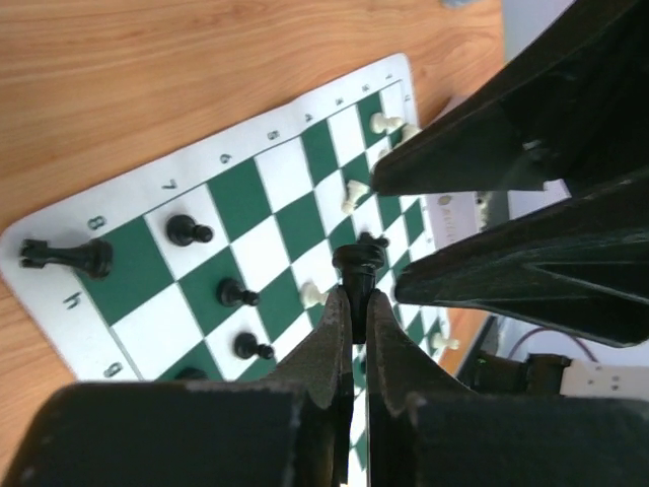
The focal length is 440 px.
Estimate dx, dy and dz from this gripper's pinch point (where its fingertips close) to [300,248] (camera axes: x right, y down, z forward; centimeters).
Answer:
(-2.8, -1.6, 14.6)

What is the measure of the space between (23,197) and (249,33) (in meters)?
0.142

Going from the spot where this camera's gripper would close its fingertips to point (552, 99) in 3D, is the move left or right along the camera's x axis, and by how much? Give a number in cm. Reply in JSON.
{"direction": "right", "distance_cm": 5.7}

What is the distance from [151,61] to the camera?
20.6 centimetres

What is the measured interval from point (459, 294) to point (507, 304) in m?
0.020

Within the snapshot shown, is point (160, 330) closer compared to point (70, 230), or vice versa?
point (70, 230)

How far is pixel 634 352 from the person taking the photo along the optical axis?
0.752 metres

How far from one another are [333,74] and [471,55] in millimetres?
277

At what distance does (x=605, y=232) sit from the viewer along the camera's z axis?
94 mm

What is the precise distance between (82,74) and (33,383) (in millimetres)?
123

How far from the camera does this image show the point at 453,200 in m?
0.424

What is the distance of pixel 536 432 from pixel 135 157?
0.206m

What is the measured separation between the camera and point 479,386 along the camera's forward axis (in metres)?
0.576

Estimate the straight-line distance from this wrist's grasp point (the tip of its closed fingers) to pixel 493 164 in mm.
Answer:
66

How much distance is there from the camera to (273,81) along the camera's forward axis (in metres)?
0.263

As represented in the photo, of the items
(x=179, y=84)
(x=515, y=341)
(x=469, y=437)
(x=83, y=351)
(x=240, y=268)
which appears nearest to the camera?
(x=469, y=437)

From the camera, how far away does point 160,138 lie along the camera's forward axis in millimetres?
212

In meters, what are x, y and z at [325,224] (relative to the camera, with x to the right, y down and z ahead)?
(0.001, -0.013, 0.312)

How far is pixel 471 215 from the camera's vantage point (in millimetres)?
423

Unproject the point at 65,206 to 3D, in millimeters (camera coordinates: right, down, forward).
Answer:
(-102, -15, 182)

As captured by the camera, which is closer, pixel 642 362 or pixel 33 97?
pixel 33 97

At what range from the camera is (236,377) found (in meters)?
0.261

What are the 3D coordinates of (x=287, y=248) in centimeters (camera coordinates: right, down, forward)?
(-2.3, 0.3, 28.5)

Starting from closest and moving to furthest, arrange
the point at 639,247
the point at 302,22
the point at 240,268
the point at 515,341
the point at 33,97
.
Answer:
the point at 639,247 < the point at 33,97 < the point at 240,268 < the point at 302,22 < the point at 515,341

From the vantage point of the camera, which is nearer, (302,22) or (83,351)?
(83,351)

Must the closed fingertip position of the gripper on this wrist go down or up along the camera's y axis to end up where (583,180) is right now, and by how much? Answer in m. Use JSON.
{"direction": "up", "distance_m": 0.042}

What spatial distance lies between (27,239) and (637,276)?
202 millimetres
